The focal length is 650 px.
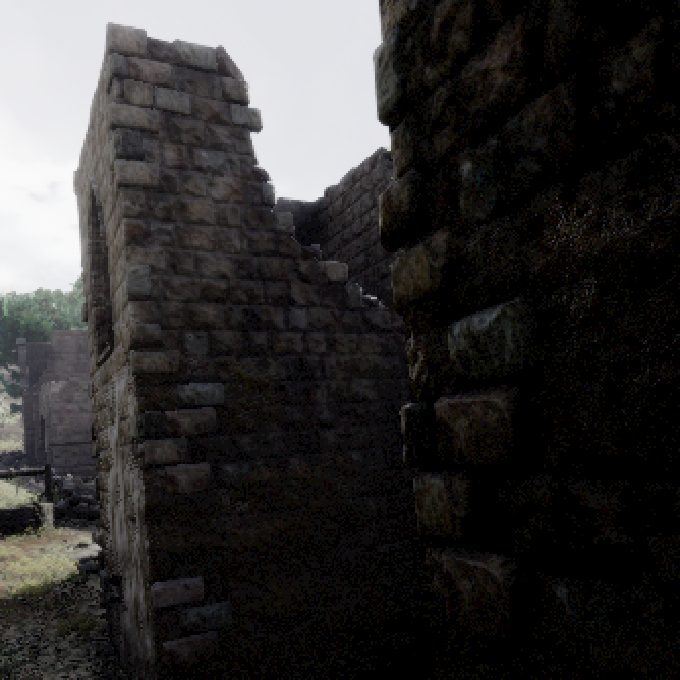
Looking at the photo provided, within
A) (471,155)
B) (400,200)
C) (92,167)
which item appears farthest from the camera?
(92,167)

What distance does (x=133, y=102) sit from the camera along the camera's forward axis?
426 inches

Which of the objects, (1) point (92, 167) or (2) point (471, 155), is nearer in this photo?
(2) point (471, 155)

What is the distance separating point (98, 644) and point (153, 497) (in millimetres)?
6461

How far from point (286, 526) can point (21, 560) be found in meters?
11.6

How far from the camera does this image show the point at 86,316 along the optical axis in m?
15.3

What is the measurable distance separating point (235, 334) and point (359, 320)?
7.34 feet

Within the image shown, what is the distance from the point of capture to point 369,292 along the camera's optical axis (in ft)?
50.7

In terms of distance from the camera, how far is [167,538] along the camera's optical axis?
985 centimetres

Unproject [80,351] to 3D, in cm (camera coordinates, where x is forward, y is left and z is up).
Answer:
(4827, 1726, -114)

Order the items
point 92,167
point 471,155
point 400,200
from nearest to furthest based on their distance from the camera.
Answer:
point 471,155
point 400,200
point 92,167

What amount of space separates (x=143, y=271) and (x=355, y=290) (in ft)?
11.3

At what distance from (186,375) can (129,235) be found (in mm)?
2205

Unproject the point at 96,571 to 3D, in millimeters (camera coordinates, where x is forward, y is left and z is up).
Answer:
(18714, 6582, -6495)

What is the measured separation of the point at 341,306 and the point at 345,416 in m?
1.94

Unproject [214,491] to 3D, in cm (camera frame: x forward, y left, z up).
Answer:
(1025, 186, -238)

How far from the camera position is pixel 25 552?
787 inches

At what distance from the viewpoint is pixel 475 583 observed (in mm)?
3156

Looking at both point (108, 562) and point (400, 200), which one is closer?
point (400, 200)

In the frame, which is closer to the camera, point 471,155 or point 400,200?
point 471,155

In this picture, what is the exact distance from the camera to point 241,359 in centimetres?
1081

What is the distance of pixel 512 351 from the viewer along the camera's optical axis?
290cm

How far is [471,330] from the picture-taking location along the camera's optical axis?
3.21 metres
